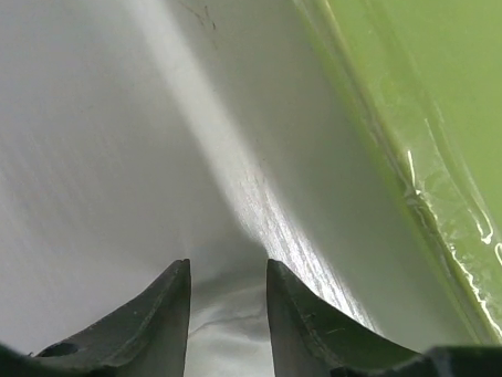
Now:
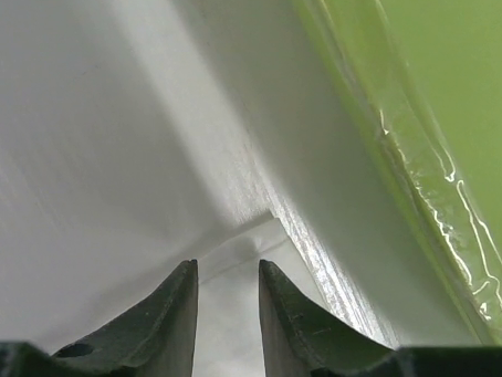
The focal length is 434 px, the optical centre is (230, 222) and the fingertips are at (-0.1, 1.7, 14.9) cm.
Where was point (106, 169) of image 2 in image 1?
[111, 206]
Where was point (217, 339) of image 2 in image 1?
out of view
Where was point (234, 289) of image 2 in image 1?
[238, 333]
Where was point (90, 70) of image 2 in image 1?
[97, 102]
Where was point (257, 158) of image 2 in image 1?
[269, 193]
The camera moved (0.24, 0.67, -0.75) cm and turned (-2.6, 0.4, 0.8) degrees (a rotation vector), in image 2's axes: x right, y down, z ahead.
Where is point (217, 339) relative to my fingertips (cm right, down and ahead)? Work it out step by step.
In image 1: out of view, so can't triangulate
Estimated depth ~ 16.9 cm
Right of the camera = (x - centre x) * depth / focal length = (217 - 230) * 16.9 / 434 = -0.5 cm
Down from the camera = (y - centre y) * depth / focal length = (339 - 222) * 16.9 / 434 = 4.6 cm
Offset = (right, down, depth) - fingertips = (-0.5, 4.6, 16.9) - (-0.1, 1.7, 14.9) = (-0.4, 2.9, 2.0) cm
Between the fingers? no
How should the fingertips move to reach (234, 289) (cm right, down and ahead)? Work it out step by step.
In image 1: (238, 333)
Lens distortion: small
With the camera's turn undone = (238, 333) rotated by (2.6, -0.4, -0.8) degrees = (236, 312)
Shift in y = 312 - 289 = 23 px
Pixels from centre = 312 - 222 = 90 px
Depth = (focal length * move down - pixels from centre * move ahead) / shift = (434 * 0.67 - 90 * (-0.75)) / 23 = (290.78 - (-67.5)) / 23 = 358.28 / 23 = 15.6 cm
Right of the camera = (x - centre x) * depth / focal length = (234 - 230) * 15.6 / 434 = 0.1 cm
Down from the camera = (y - centre y) * depth / focal length = (289 - 222) * 15.6 / 434 = 2.4 cm
Offset = (right, down, depth) - fingertips = (0.1, 2.4, 15.6) - (-0.1, 1.7, 14.9) = (0.2, 0.7, 0.7) cm
Between the fingers? yes
